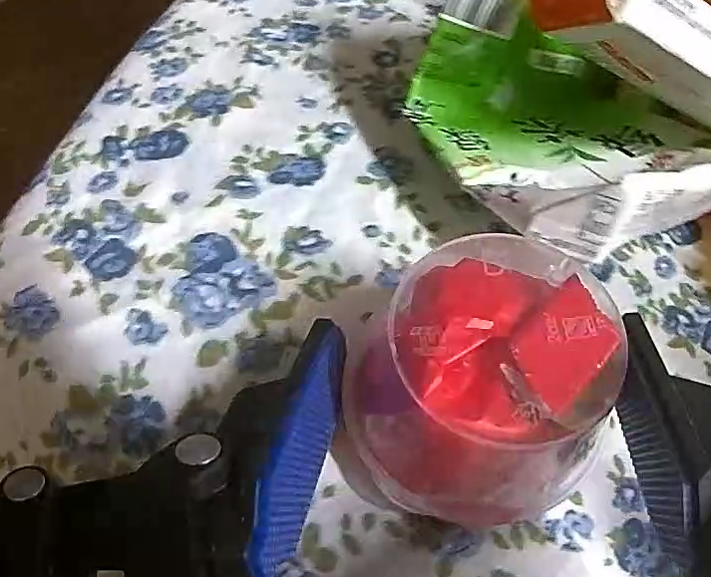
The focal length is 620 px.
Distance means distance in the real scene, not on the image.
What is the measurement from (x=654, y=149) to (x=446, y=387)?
0.105 metres

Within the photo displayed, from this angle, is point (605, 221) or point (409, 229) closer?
point (605, 221)

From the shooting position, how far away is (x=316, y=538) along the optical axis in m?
0.117

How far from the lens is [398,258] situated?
0.527ft

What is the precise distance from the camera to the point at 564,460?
0.099 metres

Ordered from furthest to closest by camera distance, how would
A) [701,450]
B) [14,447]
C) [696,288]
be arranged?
[696,288], [14,447], [701,450]

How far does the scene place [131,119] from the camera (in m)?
0.177

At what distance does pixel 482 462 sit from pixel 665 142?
116 mm

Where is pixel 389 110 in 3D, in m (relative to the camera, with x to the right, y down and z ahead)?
(0.011, -0.059, 0.197)

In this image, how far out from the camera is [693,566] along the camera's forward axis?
2.54 inches

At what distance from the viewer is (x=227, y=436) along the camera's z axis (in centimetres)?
9.0

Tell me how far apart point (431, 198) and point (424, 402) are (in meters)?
0.090

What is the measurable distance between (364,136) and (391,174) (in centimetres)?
1.8

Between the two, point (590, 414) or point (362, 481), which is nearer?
point (590, 414)

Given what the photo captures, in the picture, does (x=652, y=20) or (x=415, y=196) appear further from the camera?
(x=415, y=196)

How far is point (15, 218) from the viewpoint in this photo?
0.489 ft

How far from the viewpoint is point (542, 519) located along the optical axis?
0.123 m

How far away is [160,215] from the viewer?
15.8 cm

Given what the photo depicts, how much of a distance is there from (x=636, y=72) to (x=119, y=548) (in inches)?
5.78

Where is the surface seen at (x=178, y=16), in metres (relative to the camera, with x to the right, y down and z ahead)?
(-0.071, -0.099, 0.212)

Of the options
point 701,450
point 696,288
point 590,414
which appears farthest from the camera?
point 696,288

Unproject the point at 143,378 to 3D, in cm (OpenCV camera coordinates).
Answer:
(-4.8, 2.1, 13.2)

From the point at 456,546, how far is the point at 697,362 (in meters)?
0.086
